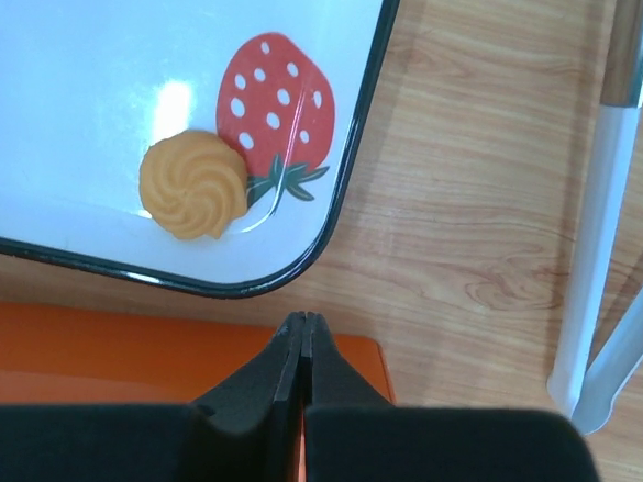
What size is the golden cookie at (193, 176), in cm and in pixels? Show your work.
True span ≈ 4.1 cm
Edge pixels: (193, 131), (193, 237)
Apparent span = 237 − 131 = 106 px
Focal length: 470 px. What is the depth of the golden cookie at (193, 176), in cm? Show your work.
Distance from the camera = focal length × true span / apparent span = 470 × 4.1 / 106 = 18.2 cm
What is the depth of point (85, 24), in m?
0.161
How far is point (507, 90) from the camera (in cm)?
17.9
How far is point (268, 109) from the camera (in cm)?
17.4
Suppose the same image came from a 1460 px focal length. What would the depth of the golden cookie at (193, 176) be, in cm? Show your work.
Distance from the camera = focal length × true span / apparent span = 1460 × 4.1 / 106 = 56.5 cm
